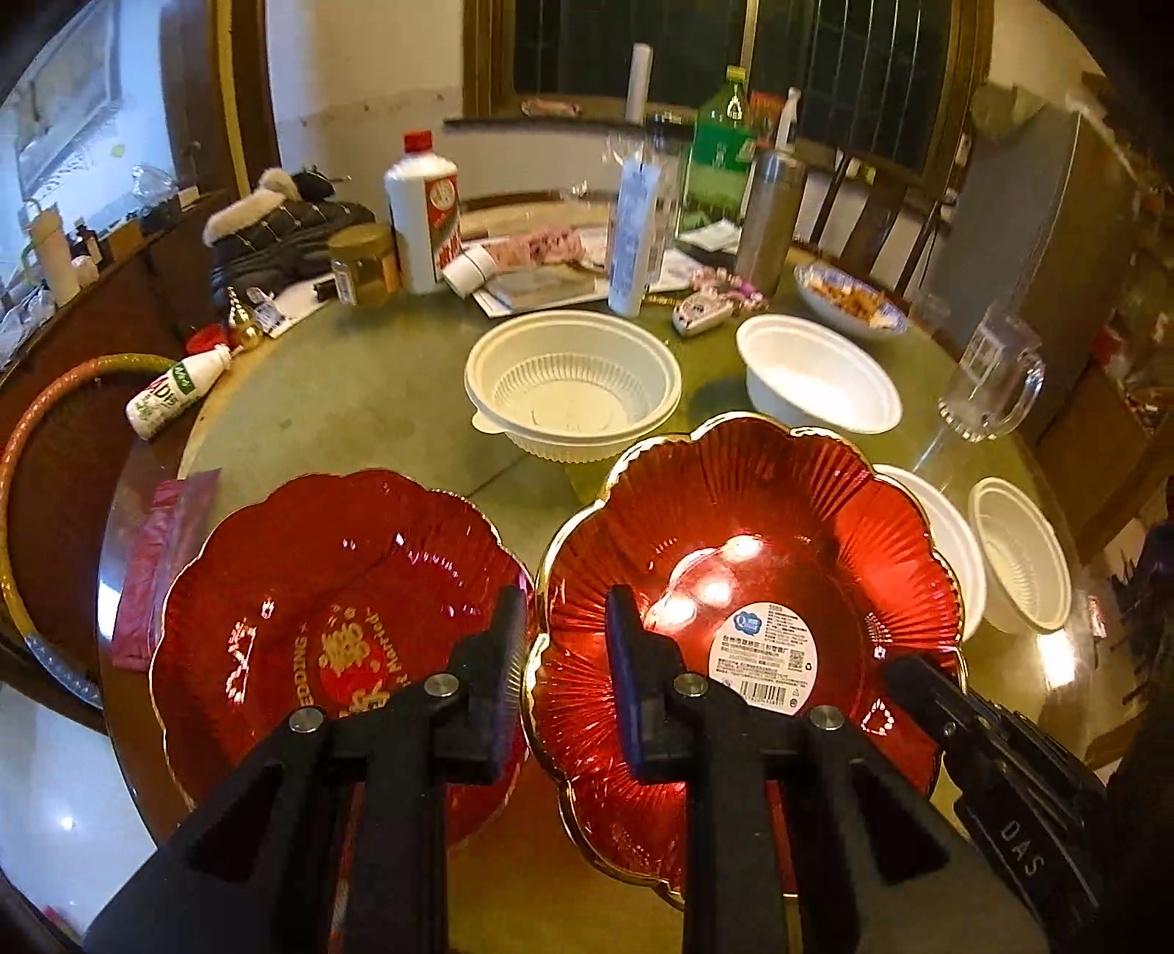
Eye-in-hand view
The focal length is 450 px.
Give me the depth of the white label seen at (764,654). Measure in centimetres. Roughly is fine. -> 14 centimetres
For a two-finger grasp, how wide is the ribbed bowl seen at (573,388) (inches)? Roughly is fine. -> 6 inches
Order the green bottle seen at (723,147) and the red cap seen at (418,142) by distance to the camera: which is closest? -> the red cap
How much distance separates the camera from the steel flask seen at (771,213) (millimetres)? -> 438 millimetres
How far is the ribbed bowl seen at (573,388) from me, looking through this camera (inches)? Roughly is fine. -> 14 inches
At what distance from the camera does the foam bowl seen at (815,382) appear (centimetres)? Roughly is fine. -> 37 centimetres
